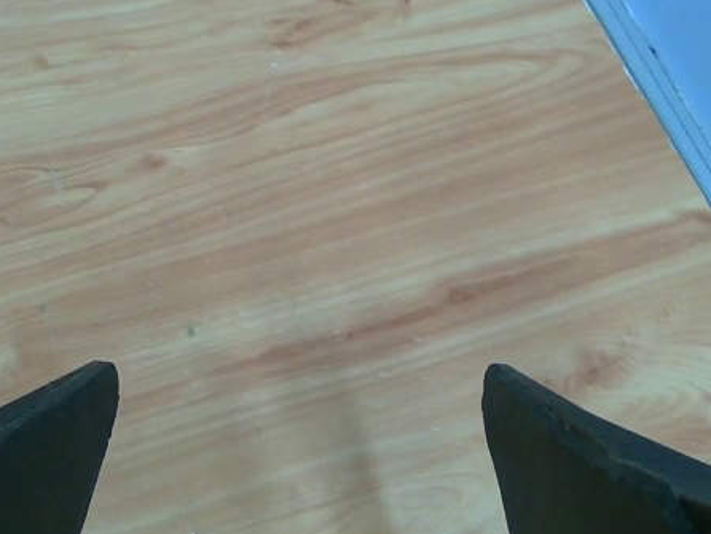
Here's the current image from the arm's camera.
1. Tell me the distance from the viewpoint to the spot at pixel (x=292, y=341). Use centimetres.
about 27.5 centimetres
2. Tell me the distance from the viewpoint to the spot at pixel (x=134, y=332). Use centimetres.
about 26.8 centimetres
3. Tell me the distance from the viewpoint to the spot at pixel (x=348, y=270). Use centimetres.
about 29.1 centimetres
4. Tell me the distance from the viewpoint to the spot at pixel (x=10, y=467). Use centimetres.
about 9.6 centimetres
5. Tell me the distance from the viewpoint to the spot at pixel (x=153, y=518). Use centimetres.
about 24.0 centimetres
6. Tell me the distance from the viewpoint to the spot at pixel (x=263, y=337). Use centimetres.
about 27.4 centimetres
